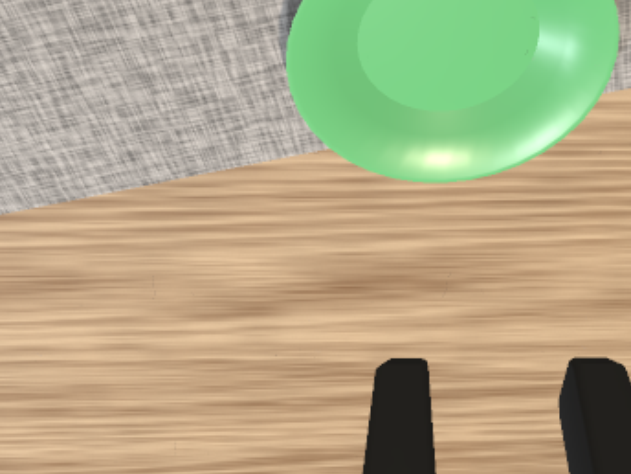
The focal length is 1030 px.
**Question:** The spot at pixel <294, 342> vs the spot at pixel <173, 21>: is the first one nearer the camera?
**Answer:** No.

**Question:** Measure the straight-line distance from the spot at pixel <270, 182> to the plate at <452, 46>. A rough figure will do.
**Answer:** 134 millimeters.

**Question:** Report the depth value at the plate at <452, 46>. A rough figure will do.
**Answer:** 513 millimeters.

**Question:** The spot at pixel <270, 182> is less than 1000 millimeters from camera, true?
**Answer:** Yes.

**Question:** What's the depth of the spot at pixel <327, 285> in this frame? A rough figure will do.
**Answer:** 650 millimeters.

